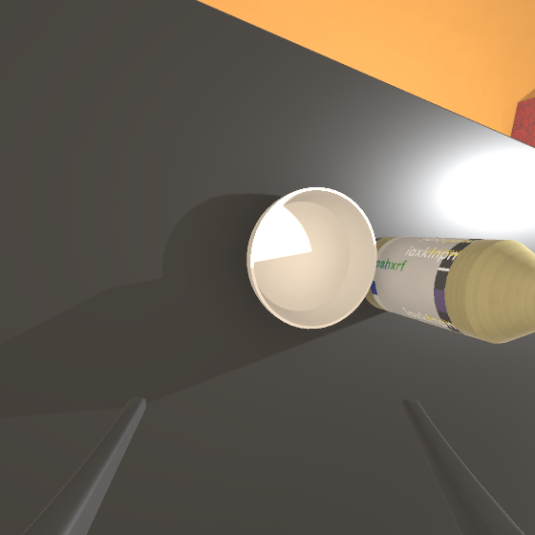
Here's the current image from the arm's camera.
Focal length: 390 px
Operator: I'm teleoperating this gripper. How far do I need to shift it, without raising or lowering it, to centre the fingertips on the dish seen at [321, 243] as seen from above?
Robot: around 10 centimetres
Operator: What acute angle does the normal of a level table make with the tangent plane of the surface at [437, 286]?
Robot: around 0°
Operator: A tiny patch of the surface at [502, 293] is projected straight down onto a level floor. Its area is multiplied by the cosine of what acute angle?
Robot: around 58°
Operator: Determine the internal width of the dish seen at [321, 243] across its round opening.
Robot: around 10 centimetres
